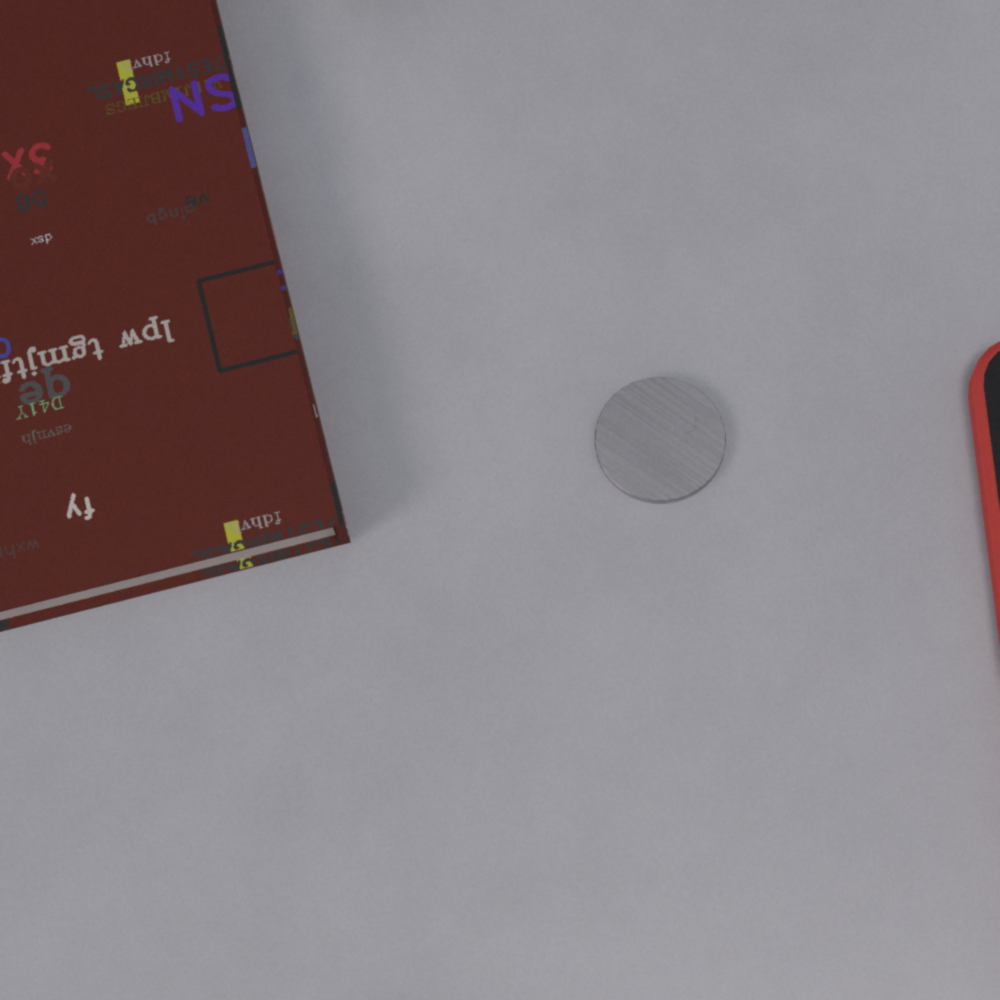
> What's the distance from my viewpoint to the coin at pixel x=660, y=440?
around 0.48 metres
> Along the viewing direction, how far away is the spot at pixel x=7, y=583?
around 0.46 metres
> How far is the spot at pixel x=41, y=563 away from the coin at pixel x=660, y=440?
around 0.12 metres
